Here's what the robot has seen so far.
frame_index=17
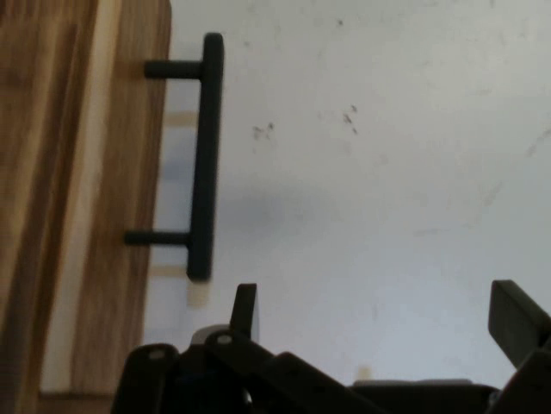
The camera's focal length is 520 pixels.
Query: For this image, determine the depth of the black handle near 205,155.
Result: approximately 34.8cm
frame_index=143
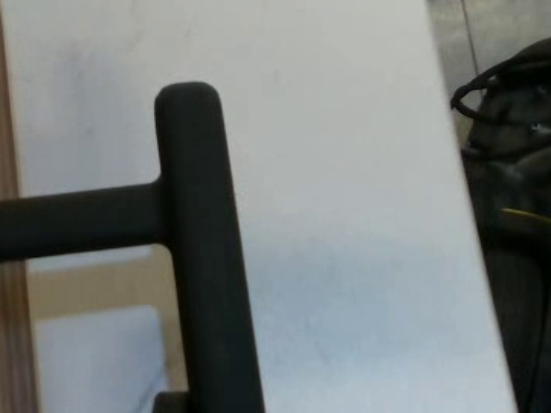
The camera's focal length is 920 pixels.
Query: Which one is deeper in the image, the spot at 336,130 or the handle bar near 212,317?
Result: the spot at 336,130
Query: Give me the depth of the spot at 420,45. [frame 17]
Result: approximately 44.8cm
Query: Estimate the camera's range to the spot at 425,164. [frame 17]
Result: approximately 41.0cm
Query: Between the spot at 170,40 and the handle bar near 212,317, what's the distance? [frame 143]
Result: approximately 13.3cm
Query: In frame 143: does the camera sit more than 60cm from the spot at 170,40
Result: nope
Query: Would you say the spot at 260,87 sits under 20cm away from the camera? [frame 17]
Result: nope
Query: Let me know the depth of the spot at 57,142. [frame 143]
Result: approximately 27.1cm
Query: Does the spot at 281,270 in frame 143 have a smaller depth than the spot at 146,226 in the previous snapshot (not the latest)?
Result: yep
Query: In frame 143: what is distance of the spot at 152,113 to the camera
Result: approximately 27.4cm
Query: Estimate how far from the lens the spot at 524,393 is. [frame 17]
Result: approximately 10.0cm
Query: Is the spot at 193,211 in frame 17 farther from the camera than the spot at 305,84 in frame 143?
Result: yep
